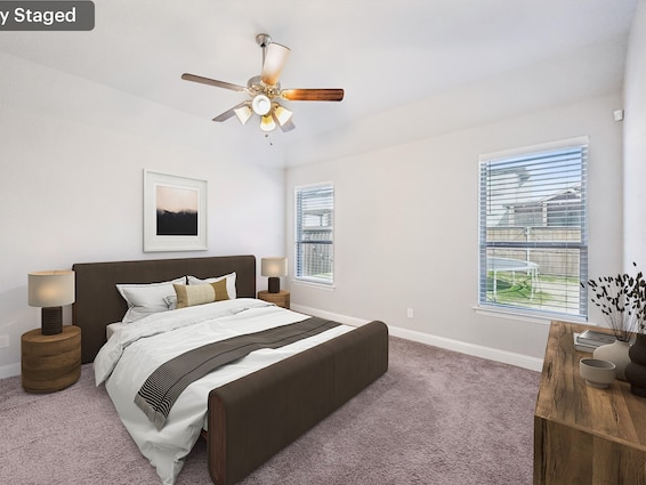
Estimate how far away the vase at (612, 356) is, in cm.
138.5
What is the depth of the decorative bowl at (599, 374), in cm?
126.6
